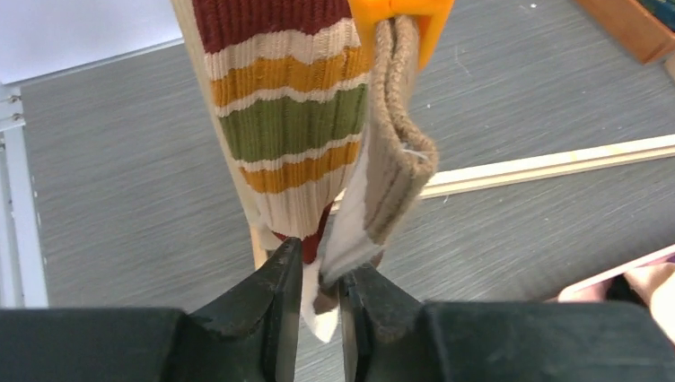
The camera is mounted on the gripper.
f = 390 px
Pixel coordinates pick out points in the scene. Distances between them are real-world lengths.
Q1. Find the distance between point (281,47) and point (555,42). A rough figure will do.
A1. Around 58 centimetres, point to point.

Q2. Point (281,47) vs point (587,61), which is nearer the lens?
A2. Point (281,47), I think.

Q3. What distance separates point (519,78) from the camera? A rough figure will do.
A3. 53 centimetres.

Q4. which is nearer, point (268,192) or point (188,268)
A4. Point (268,192).

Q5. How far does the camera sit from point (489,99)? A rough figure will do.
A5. 51 centimetres.

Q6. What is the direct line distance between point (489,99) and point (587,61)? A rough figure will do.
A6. Best guess: 17 centimetres.

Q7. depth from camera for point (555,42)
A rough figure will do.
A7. Estimated at 56 centimetres.

